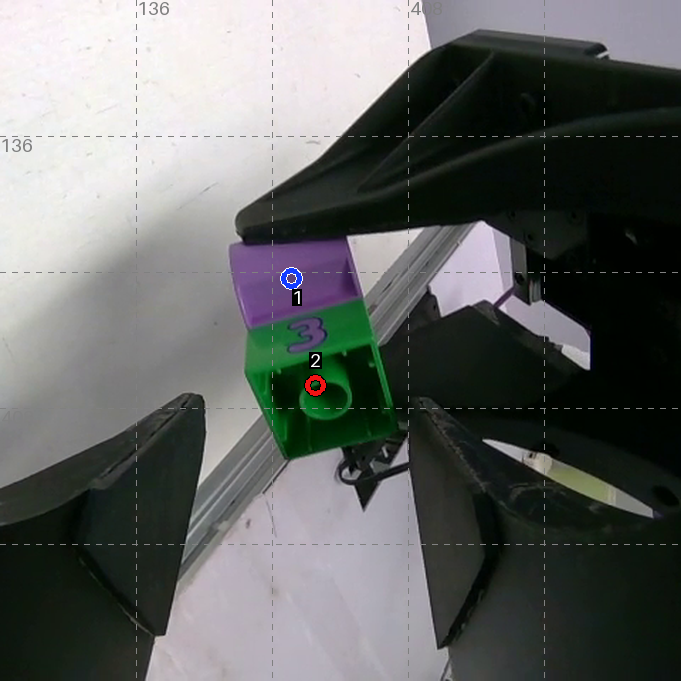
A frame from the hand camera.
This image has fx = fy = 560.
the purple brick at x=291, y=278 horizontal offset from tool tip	3 mm left.
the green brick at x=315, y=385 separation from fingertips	15 mm.
